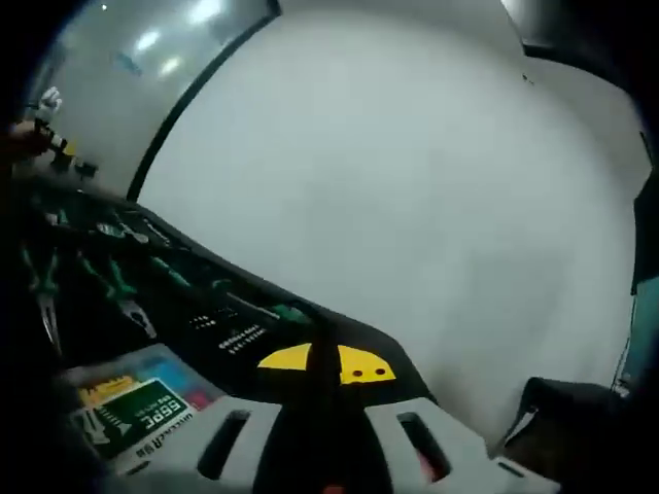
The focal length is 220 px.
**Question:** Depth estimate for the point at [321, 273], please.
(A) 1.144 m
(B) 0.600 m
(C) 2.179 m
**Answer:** B

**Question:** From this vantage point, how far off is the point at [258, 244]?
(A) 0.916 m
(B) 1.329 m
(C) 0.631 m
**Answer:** C

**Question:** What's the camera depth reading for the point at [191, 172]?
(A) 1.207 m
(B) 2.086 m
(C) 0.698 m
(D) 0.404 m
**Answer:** C

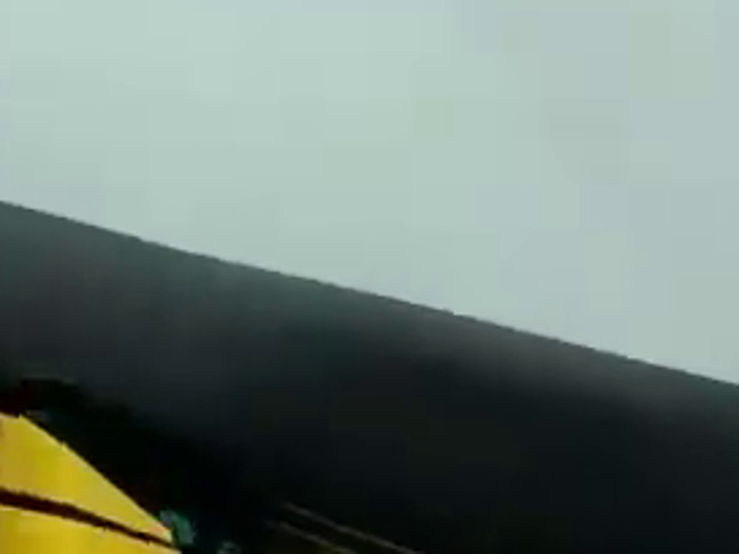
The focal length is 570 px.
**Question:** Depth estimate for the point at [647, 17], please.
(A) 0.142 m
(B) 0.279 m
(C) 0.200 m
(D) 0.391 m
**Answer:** B

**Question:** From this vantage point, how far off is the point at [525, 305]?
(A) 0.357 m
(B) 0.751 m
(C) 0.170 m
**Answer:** A

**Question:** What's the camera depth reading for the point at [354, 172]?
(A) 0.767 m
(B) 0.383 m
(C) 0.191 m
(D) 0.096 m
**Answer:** B

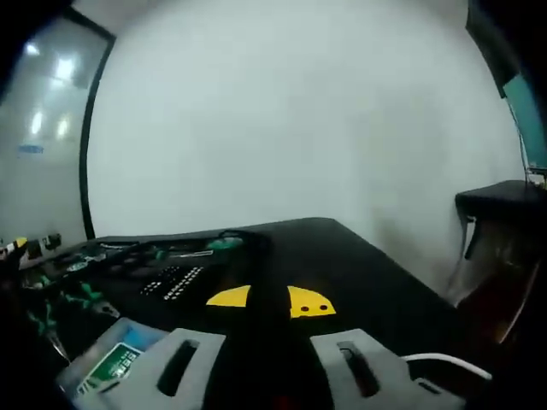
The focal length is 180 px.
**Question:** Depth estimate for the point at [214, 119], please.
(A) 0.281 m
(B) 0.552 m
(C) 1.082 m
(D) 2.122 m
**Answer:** B

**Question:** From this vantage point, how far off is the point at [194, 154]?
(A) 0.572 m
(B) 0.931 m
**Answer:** A

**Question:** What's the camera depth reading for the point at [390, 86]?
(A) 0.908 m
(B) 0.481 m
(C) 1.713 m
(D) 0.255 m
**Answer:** B

